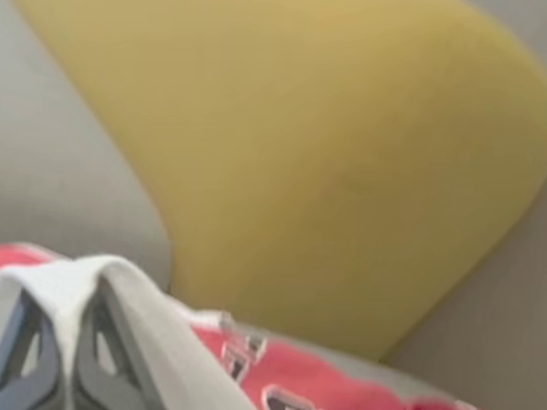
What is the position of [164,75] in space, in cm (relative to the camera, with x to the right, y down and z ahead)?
(-14.1, -17.3, 85.7)

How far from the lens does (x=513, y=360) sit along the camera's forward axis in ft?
2.726

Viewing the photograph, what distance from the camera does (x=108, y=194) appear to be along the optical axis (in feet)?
2.112

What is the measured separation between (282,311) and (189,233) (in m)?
0.131

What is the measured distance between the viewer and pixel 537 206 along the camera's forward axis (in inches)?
34.15

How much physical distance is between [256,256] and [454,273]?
10.36 inches

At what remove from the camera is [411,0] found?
70.3 cm

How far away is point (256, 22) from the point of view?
30.61 inches

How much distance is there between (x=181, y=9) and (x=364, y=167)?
37.2 cm

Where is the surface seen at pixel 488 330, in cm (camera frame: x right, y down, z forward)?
(24.1, 14.9, 85.4)

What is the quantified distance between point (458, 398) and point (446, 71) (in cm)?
40.2

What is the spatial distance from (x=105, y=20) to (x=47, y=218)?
0.557m

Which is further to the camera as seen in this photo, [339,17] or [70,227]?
[339,17]

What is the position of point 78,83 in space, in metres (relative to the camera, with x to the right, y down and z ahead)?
(-0.305, -0.199, 1.005)

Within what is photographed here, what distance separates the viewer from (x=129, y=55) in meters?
0.930

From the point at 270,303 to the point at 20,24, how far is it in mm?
658

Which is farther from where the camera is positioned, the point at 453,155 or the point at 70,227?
the point at 453,155

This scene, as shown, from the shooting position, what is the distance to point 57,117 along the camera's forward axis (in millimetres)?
710

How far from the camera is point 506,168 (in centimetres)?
76.4

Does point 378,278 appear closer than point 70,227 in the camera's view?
No

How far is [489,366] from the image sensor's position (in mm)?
843
